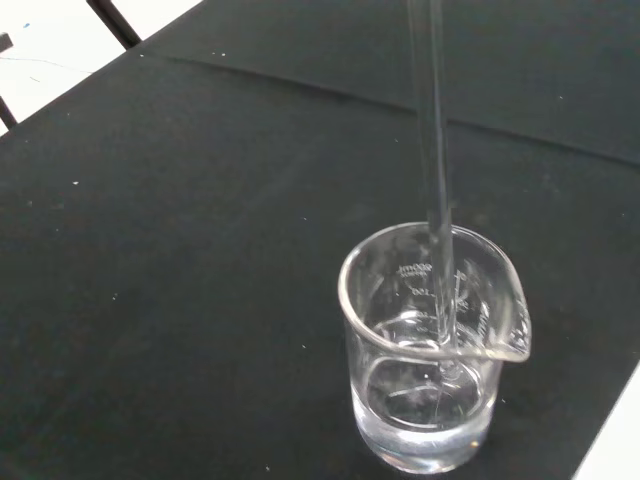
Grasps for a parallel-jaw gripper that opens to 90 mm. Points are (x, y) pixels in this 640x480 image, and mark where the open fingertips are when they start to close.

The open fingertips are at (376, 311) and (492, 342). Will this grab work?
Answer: No

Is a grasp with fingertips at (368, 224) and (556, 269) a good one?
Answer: No

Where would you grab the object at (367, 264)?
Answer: [[318, 320], [544, 340]]

